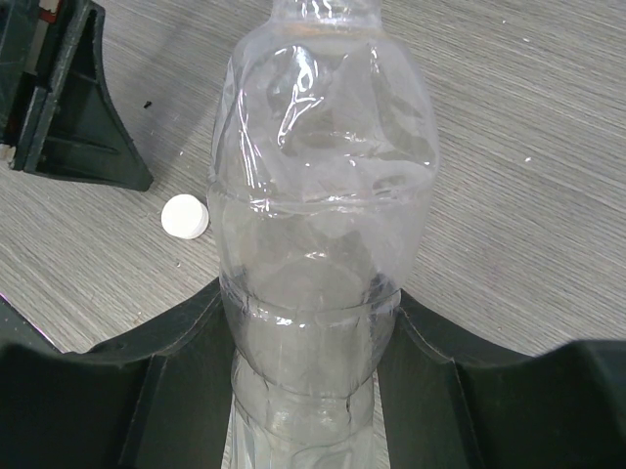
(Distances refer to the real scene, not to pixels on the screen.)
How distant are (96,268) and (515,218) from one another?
0.985 feet

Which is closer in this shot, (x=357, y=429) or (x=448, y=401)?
(x=448, y=401)

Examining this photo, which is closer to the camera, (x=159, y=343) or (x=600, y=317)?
(x=159, y=343)

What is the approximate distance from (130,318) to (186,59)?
0.214m

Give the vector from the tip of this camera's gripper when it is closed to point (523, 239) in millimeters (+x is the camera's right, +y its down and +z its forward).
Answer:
(133, -14, 88)

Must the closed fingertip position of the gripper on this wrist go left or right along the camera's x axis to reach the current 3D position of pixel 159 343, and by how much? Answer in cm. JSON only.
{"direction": "left", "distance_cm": 2.9}

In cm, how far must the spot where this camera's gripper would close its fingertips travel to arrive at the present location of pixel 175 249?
16.5

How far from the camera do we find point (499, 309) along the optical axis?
231 mm

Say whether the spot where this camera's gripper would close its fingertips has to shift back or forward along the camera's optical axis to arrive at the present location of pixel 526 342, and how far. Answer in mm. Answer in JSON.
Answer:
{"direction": "forward", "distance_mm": 74}

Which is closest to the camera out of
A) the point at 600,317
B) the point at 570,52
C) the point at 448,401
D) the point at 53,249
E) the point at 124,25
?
the point at 448,401

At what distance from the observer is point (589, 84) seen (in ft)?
0.824

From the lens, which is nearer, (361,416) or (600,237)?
(361,416)

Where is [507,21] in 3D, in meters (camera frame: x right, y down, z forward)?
(0.139, -0.153, 0.272)

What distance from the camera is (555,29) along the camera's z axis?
0.867ft

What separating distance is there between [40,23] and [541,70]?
0.990 feet

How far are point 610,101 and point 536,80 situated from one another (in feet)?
0.153

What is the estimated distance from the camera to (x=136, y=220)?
0.960 feet

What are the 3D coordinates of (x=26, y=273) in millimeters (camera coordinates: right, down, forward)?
(-229, 31, 301)

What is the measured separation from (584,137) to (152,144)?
0.311 metres

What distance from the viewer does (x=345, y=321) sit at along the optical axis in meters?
0.114

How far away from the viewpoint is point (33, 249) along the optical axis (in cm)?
30.5

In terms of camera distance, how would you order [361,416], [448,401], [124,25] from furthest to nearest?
[124,25]
[361,416]
[448,401]

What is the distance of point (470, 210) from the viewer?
9.73 inches

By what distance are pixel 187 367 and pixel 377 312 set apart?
0.060m

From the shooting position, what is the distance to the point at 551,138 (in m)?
0.248

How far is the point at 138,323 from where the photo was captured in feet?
0.896

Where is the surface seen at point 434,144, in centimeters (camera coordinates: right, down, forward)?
(8.2, -6.2, 26.1)
